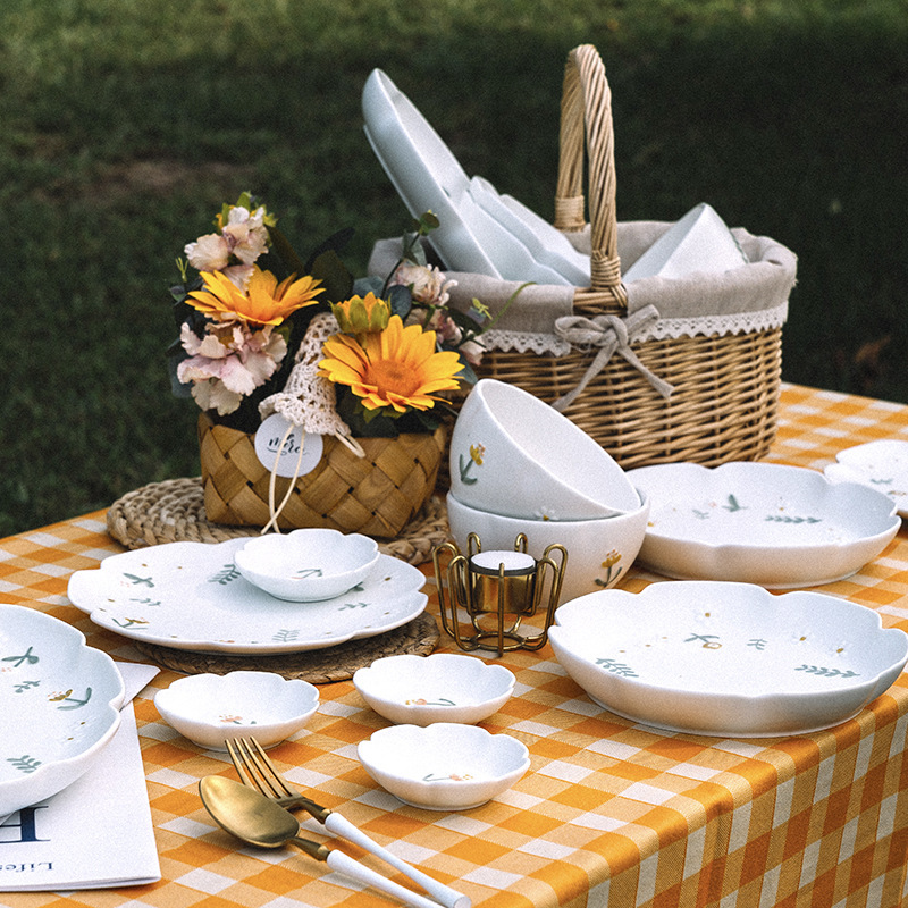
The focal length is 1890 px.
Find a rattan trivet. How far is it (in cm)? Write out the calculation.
Pixel: (192, 521)
Edge pixels: (107, 514), (444, 535)
Span in the image = sqrt((444 - 107)^2 + (535 - 514)^2) = 338 px
Physical span ≈ 26.5 cm
Distance from the camera = focal length * physical span / span in the image = 1890 * 26.5 / 338 = 148.2 cm
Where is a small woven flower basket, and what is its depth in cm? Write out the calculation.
Pixel: (321, 488)
Edge pixels: (203, 481), (435, 484)
Span in the image = sqrt((435 - 203)^2 + (484 - 481)^2) = 232 px
Physical span ≈ 17.5 cm
Distance from the camera = focal length * physical span / span in the image = 1890 * 17.5 / 232 = 142.6 cm
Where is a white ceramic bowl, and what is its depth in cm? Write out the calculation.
Pixel: (761, 523)
Edge pixels: (649, 516), (897, 530)
Span in the image = sqrt((897 - 649)^2 + (530 - 516)^2) = 248 px
Physical span ≈ 19.2 cm
Distance from the camera = focal length * physical span / span in the image = 1890 * 19.2 / 248 = 146.3 cm
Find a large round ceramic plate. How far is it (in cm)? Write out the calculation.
Pixel: (234, 606)
Edge pixels: (70, 593), (421, 610)
Span in the image = sqrt((421 - 70)^2 + (610 - 593)^2) = 351 px
Physical span ≈ 24.3 cm
Distance from the camera = focal length * physical span / span in the image = 1890 * 24.3 / 351 = 130.8 cm
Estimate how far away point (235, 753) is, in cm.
111.9
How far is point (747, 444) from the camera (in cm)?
161.3
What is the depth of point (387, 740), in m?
1.13
